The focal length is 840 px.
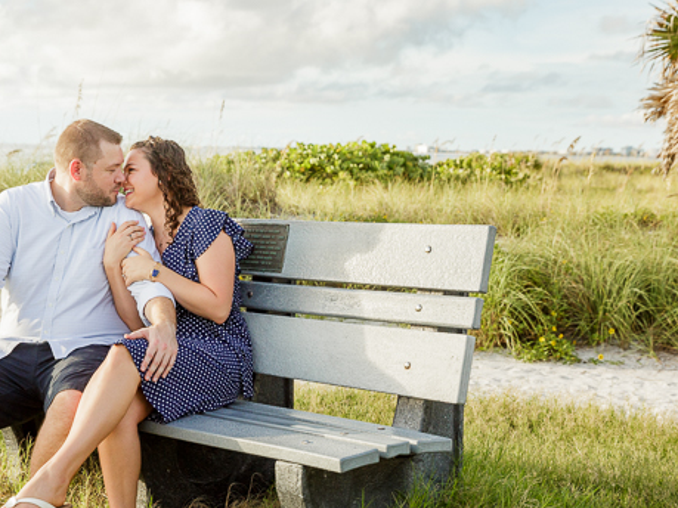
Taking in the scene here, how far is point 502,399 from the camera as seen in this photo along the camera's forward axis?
4945 millimetres

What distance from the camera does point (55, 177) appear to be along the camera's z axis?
137 inches

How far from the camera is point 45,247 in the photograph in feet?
10.8

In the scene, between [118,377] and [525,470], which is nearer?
[118,377]

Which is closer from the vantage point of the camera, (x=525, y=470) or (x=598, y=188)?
(x=525, y=470)

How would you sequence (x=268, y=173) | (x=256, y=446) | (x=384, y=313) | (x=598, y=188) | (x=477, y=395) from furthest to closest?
1. (x=598, y=188)
2. (x=268, y=173)
3. (x=477, y=395)
4. (x=384, y=313)
5. (x=256, y=446)

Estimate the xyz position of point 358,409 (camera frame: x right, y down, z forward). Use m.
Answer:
(0.10, 0.85, 4.56)

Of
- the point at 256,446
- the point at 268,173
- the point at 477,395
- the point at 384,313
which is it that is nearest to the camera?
the point at 256,446

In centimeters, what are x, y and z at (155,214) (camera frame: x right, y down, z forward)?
(-77, -16, 349)

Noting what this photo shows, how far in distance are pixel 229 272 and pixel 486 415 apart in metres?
2.01

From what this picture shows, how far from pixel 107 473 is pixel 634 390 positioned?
411cm

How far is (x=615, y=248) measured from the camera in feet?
23.3

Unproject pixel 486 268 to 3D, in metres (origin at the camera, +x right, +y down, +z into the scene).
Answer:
(0.51, 0.05, 2.97)

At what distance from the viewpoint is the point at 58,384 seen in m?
2.88

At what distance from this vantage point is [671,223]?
8470 millimetres

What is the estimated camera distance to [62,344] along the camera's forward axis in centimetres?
315

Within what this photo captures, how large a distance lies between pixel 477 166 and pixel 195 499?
11396mm

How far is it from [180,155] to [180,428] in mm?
1236

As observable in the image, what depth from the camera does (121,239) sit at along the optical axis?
3.30 m

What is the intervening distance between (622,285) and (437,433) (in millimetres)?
4248

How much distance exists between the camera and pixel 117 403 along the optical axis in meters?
2.68

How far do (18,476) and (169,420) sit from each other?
2.79 ft

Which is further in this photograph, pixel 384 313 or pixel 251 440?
pixel 384 313
